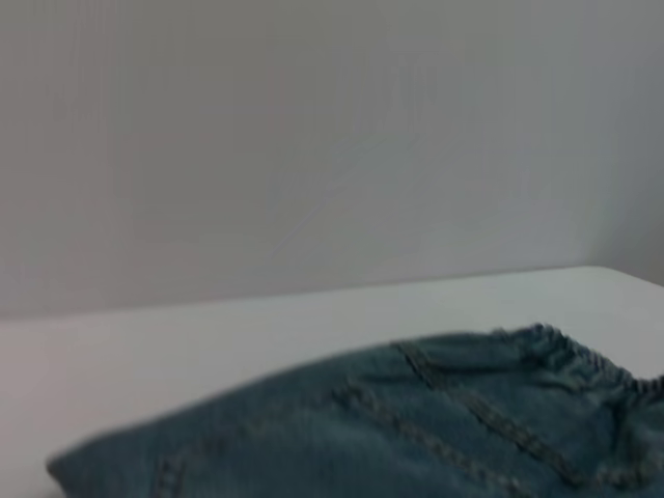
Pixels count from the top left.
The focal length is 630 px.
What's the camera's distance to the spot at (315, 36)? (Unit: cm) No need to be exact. 50 cm.
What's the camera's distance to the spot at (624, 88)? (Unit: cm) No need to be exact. 69 cm.
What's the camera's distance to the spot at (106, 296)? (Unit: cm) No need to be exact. 47 cm.
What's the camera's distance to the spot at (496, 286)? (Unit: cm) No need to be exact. 65 cm.
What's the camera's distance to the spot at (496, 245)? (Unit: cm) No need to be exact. 67 cm.
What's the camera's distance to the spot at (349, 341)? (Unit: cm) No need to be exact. 48 cm.
